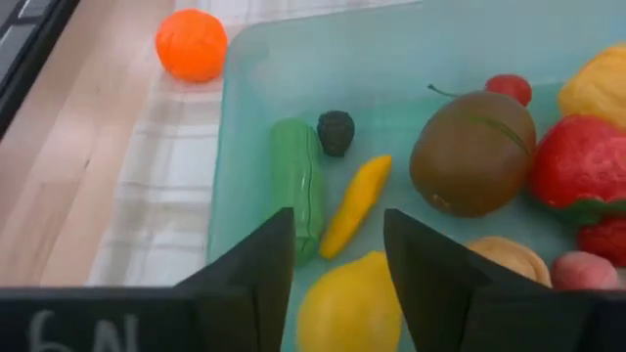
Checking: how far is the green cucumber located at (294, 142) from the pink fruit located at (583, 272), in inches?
5.8 inches
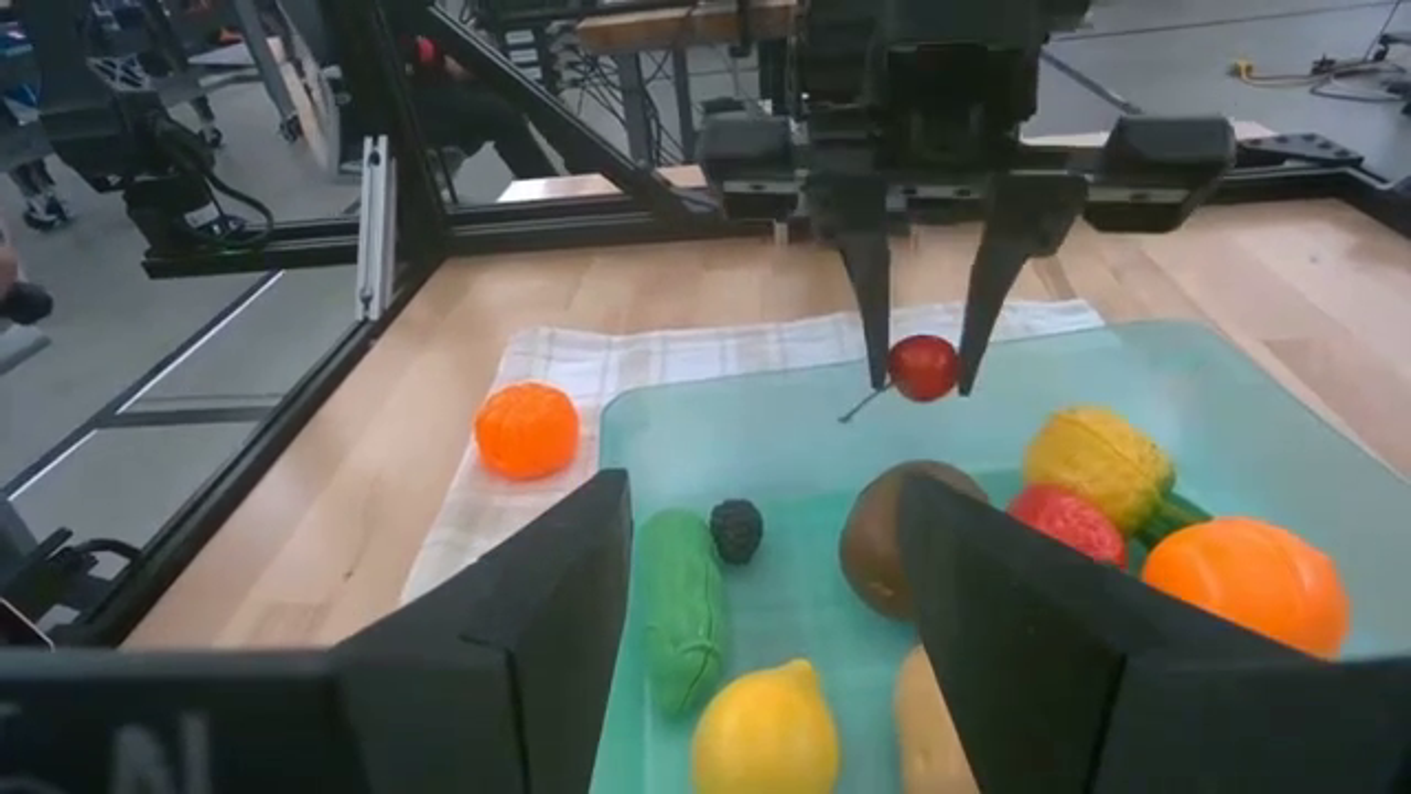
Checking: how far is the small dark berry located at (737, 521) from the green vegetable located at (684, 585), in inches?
1.7 inches
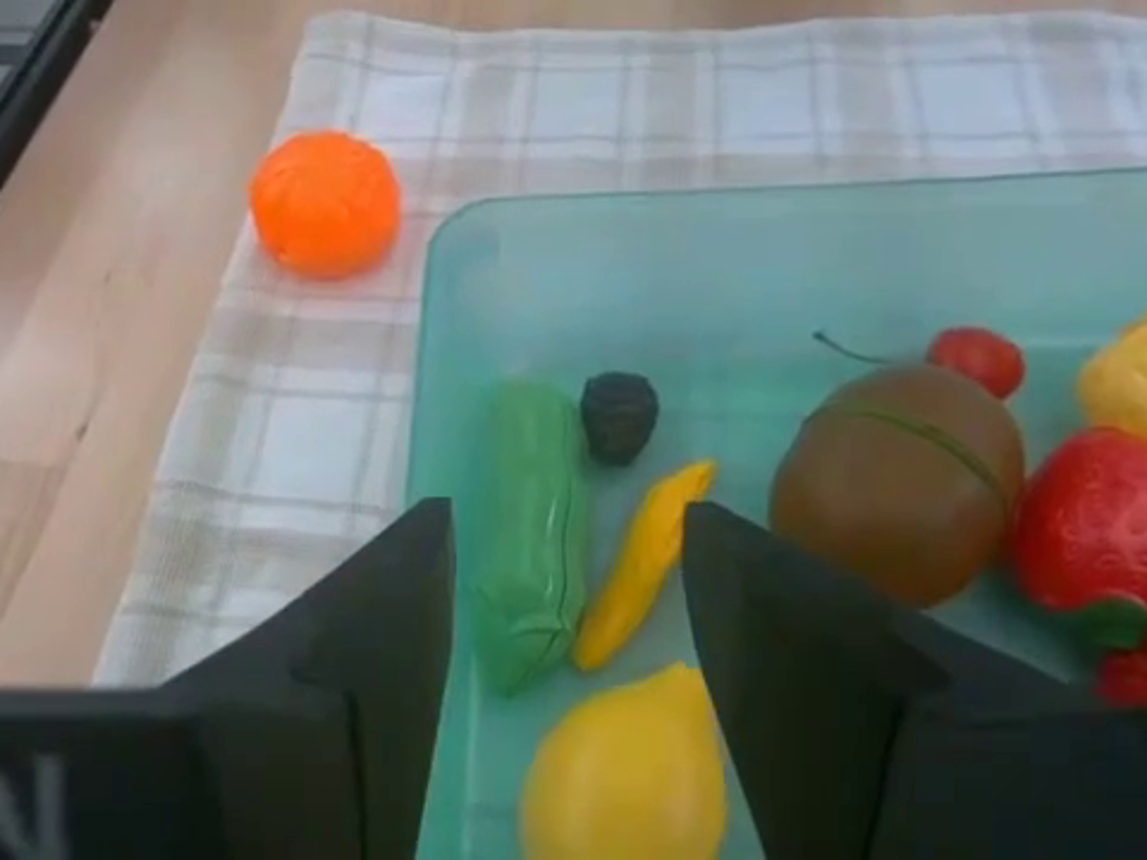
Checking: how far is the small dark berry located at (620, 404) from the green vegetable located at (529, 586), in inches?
2.4 inches
